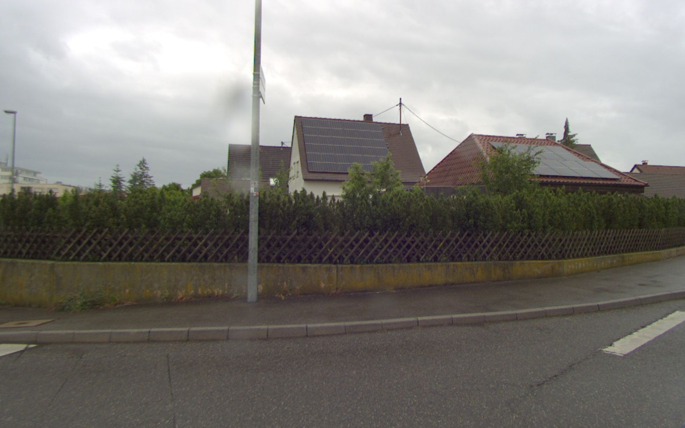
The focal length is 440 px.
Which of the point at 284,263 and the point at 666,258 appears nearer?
the point at 284,263

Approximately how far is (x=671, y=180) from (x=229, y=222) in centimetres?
3963

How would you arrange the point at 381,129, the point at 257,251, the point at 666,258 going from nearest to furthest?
the point at 257,251
the point at 666,258
the point at 381,129

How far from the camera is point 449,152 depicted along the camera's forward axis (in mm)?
23349

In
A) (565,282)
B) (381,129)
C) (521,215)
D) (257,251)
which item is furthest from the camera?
(381,129)

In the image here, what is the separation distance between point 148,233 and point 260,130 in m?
2.69

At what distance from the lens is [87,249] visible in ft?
25.8

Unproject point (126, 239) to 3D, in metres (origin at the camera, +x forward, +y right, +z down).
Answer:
(8.10, -3.93, 0.45)

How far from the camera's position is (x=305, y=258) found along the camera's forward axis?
7.86 metres

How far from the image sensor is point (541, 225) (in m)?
9.40

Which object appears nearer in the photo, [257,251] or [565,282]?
[257,251]

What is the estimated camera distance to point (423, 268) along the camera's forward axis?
27.2ft

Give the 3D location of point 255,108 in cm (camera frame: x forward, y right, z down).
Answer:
(730, -144, -168)

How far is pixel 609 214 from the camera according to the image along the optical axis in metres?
11.1

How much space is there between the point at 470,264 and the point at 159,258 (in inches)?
230

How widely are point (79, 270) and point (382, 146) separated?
27.2 m

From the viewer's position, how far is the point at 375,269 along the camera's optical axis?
26.3 feet

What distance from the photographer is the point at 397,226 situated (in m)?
8.40

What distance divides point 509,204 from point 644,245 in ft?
16.6

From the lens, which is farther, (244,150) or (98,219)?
(244,150)

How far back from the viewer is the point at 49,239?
794 centimetres

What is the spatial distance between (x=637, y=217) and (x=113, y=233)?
12656 millimetres

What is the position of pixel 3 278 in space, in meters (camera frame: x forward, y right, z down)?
(8.18, -6.21, 1.14)
